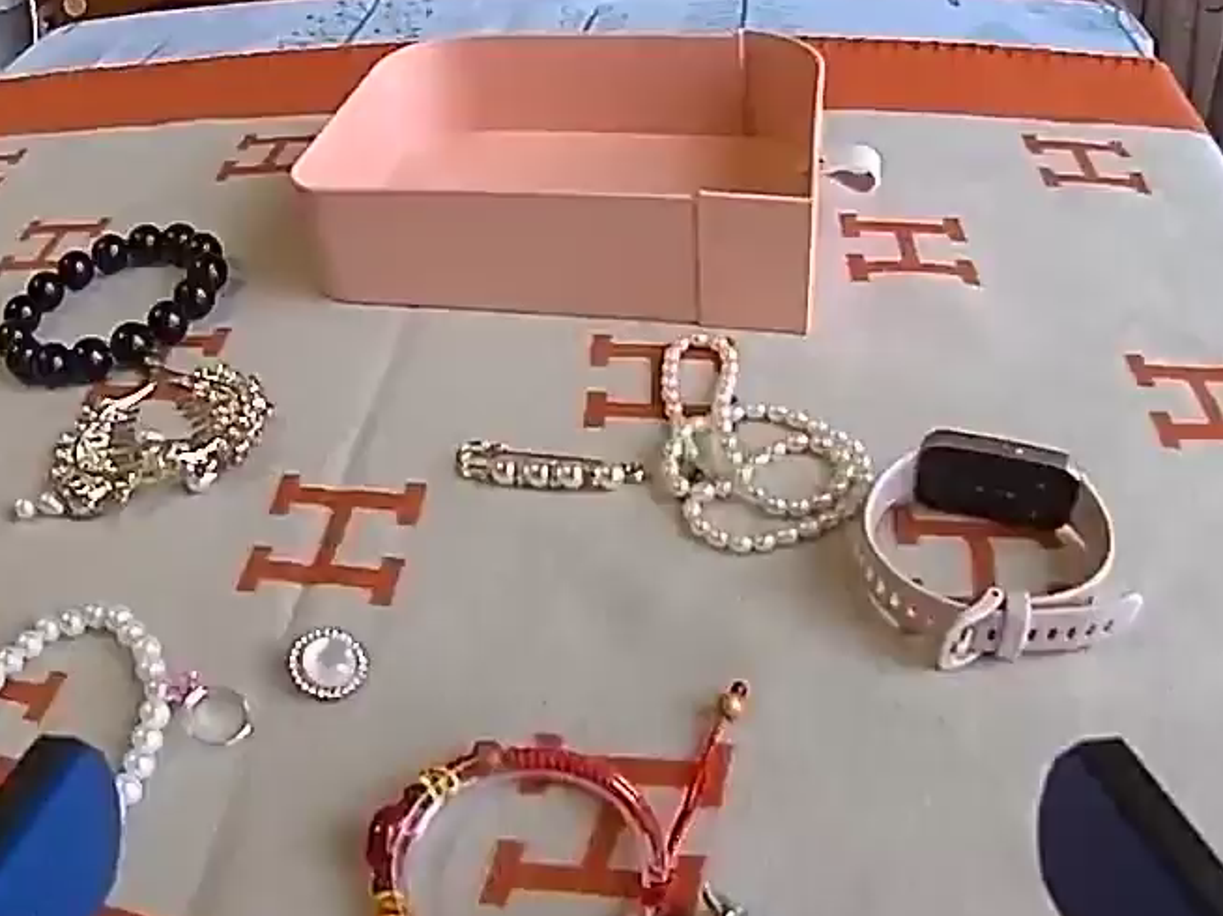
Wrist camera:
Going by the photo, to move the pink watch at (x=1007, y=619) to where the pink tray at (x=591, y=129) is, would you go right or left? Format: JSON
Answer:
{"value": "left"}
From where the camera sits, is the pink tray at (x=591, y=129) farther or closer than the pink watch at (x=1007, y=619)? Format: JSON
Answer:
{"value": "farther"}
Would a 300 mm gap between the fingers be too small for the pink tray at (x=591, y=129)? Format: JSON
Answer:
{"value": false}
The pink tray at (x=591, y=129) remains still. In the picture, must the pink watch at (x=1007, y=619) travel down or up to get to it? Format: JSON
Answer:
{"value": "up"}
